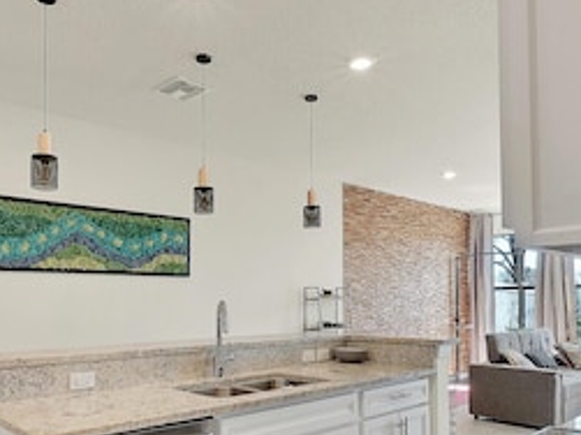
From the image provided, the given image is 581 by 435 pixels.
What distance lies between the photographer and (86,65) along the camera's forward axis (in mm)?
3305

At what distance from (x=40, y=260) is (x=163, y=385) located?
6.48 feet

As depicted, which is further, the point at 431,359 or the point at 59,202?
the point at 59,202

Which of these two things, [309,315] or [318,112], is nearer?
[318,112]

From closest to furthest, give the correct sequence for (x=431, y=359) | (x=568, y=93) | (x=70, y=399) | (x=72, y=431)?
(x=568, y=93) < (x=72, y=431) < (x=70, y=399) < (x=431, y=359)

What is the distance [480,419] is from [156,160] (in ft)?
14.1

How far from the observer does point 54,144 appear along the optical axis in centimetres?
404

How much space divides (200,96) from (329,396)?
7.89ft

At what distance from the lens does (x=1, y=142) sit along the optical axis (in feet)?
12.2

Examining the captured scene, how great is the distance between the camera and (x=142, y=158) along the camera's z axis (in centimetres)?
466

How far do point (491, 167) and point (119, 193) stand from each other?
13.1 feet

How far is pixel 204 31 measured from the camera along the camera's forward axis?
300cm

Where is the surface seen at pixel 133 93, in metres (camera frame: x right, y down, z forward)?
(-1.14, -0.83, 3.79)

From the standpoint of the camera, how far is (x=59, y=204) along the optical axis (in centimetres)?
399

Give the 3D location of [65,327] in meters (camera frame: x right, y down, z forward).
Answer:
(-1.77, 0.87, 3.92)

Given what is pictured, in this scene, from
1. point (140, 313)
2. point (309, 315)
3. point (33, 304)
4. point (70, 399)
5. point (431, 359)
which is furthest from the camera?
point (309, 315)

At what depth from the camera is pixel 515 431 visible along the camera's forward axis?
211 inches

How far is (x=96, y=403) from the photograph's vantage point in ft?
6.30

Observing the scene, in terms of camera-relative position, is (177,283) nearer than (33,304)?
No

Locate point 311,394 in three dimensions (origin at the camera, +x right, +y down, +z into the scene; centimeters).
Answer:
(7, 79, 231)

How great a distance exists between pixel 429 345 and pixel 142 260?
2.53m

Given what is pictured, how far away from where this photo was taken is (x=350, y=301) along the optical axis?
6.72 m

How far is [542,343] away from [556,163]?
6.25 m
